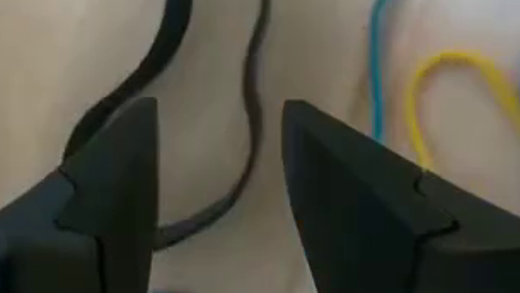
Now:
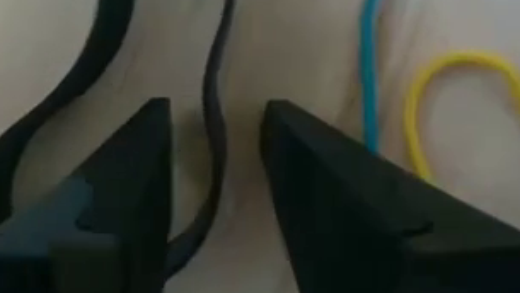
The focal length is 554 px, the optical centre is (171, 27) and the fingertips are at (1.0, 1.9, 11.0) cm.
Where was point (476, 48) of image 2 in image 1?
[462, 47]
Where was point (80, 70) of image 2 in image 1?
[146, 67]
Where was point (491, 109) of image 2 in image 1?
[476, 98]
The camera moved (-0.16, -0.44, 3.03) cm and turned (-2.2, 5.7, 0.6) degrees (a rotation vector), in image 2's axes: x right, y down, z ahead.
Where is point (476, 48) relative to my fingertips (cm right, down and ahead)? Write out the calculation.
Same point in image 1: (462, 47)
Lens distortion: small
Without the rotation = (462, 47) rotated by (2.2, -5.7, -0.6) degrees = (395, 23)
Shift in x = 395 - 476 = -81 px
Pixels from centre = 395 - 171 = 224 px
Depth = (focal length * move right - pixels from centre * move ahead) / shift = (554 * (-0.16) - 224 * 3.03) / (-81) = (-88.64 - 678.72) / (-81) = -767.36 / (-81) = 9.5 cm
Right of the camera = (x - centre x) * depth / focal length = (476 - 171) * 9.5 / 554 = 5.2 cm
Down from the camera = (y - centre y) * depth / focal length = (48 - 27) * 9.5 / 554 = 0.4 cm
From the fingertips = (right, down, depth) - fingertips = (5.2, 0.4, 9.5) - (1.0, 1.9, 11.0) = (4.2, -1.5, -1.5) cm
Is that point where the fingertips would close? no
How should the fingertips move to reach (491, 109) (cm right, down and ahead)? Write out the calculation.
Same point in image 1: (476, 98)
Lens distortion: small
Without the rotation = (476, 98) rotated by (2.2, -5.7, -0.6) degrees = (407, 71)
Shift in x = 407 - 491 = -84 px
Pixels from centre = 407 - 171 = 236 px
Depth = (focal length * move right - pixels from centre * move ahead) / shift = (554 * (-0.16) - 236 * 3.03) / (-84) = (-88.64 - 715.08) / (-84) = -803.72 / (-84) = 9.6 cm
Right of the camera = (x - centre x) * depth / focal length = (491 - 171) * 9.6 / 554 = 5.5 cm
Down from the camera = (y - centre y) * depth / focal length = (109 - 27) * 9.6 / 554 = 1.4 cm
From the fingertips = (right, down, depth) - fingertips = (5.5, 1.4, 9.6) - (1.0, 1.9, 11.0) = (4.5, -0.5, -1.4) cm
Is that point where the fingertips would close? maybe
